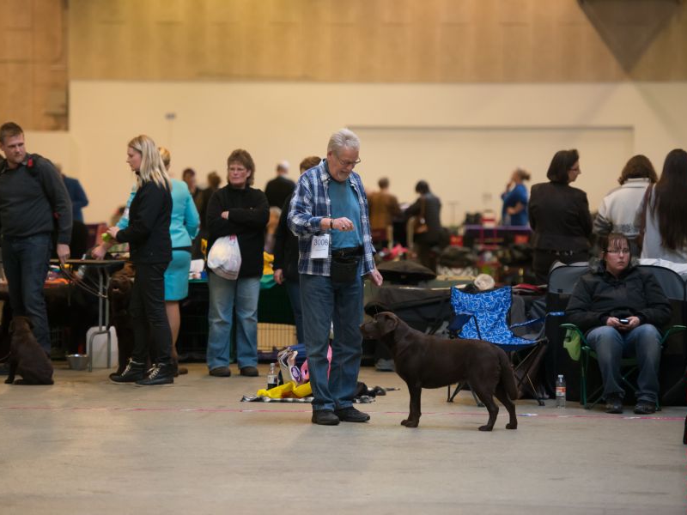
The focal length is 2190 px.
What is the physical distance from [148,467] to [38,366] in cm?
546

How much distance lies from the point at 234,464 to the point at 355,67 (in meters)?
27.0

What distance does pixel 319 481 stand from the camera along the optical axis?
8.83m

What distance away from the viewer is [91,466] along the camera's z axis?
370 inches

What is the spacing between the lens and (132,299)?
1478 cm

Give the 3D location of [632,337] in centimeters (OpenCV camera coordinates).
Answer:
(169, 47, 1285)

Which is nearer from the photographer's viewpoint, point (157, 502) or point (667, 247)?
point (157, 502)

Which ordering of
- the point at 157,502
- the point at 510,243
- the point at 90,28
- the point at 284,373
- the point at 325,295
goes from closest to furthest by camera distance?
the point at 157,502
the point at 325,295
the point at 284,373
the point at 510,243
the point at 90,28

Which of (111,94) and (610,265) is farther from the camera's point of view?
(111,94)

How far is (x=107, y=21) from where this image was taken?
35.8 metres

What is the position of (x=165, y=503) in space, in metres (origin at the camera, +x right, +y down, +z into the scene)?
(-0.65, 0.90, 8.03)

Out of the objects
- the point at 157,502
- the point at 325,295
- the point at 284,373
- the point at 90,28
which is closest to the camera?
the point at 157,502

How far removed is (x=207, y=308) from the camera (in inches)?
703

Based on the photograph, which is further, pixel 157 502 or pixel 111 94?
pixel 111 94

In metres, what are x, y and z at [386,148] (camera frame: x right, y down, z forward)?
(0.72, -1.81, 36.59)

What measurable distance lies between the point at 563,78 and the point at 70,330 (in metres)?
19.4

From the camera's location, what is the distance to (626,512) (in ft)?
25.7

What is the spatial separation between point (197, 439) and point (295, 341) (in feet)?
24.8

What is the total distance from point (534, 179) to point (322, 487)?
2812cm

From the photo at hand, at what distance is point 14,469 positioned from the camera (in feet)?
30.4

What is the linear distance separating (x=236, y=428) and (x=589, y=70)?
82.9ft

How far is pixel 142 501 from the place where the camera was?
26.5 ft

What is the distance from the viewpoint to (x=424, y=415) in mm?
12484
